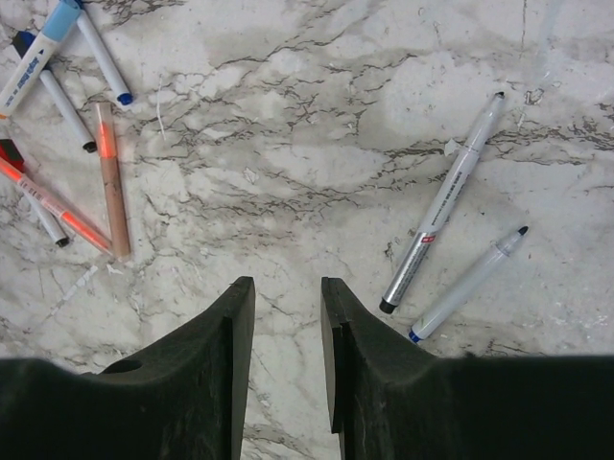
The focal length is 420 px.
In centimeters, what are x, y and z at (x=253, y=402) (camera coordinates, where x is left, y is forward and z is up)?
(3.9, 30.7, -12.8)

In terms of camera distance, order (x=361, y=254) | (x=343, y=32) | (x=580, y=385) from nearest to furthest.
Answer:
1. (x=580, y=385)
2. (x=343, y=32)
3. (x=361, y=254)

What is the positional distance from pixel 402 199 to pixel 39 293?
13.81 inches

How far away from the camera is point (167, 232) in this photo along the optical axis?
1.006 ft

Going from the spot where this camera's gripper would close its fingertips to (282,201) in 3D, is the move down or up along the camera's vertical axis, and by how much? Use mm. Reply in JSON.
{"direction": "up", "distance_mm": 37}

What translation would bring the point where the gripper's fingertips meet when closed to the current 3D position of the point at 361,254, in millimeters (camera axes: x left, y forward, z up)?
(-39, 99, 5)

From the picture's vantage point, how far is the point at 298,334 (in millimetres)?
278

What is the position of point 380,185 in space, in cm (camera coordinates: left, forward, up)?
(-4.1, 23.4, 2.5)

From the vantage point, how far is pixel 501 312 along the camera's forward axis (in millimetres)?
221

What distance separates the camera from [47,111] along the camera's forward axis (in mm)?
331

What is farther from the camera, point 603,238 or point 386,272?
point 386,272

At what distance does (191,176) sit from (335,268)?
11.8 cm

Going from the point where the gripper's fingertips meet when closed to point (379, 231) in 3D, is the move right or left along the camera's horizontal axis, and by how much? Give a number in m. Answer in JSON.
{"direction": "right", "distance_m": 0.048}

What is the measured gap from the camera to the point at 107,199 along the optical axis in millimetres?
310

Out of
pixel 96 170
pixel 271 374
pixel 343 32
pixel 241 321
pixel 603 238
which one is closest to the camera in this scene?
pixel 241 321

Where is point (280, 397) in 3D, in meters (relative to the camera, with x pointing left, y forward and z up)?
(0.019, 0.296, -0.120)

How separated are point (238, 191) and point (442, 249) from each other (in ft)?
0.436

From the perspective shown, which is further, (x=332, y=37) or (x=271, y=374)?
(x=271, y=374)

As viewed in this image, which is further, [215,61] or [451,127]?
[215,61]

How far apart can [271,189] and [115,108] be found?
13.8 cm

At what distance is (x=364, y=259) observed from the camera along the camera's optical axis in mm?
248

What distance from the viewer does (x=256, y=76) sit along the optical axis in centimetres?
25.1

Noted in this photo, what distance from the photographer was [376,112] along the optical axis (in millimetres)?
226

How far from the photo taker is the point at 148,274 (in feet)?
1.063

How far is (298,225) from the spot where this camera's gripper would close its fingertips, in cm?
11.4

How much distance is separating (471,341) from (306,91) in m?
0.170

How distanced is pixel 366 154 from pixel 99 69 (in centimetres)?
21.0
